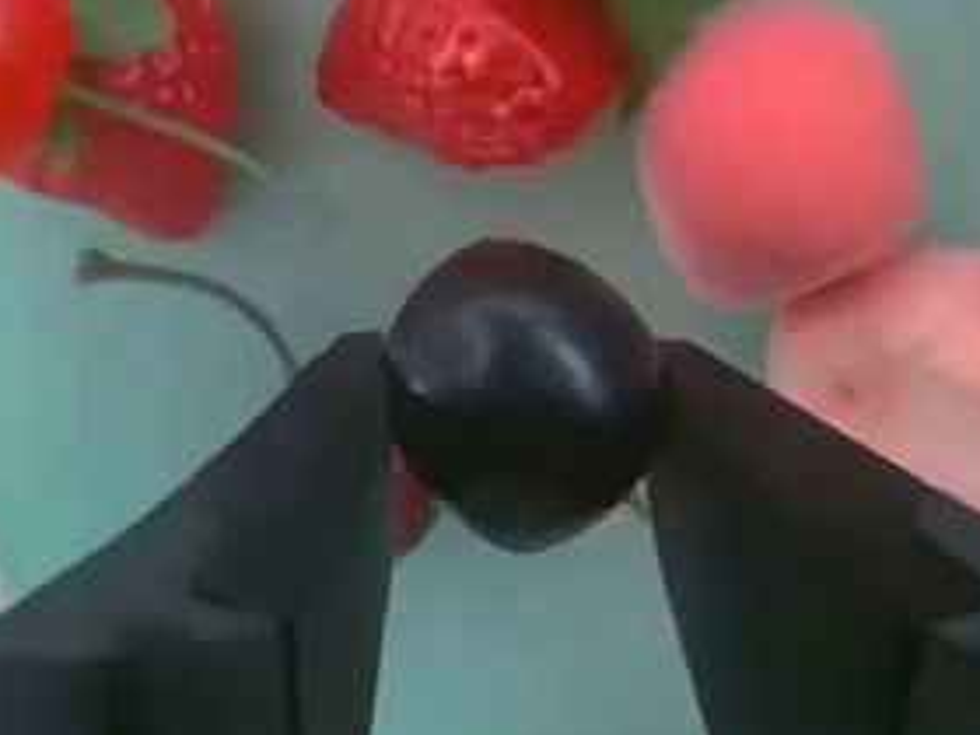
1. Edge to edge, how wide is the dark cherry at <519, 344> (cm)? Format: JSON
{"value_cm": 2.5}
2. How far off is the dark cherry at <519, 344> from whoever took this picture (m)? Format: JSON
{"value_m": 0.093}
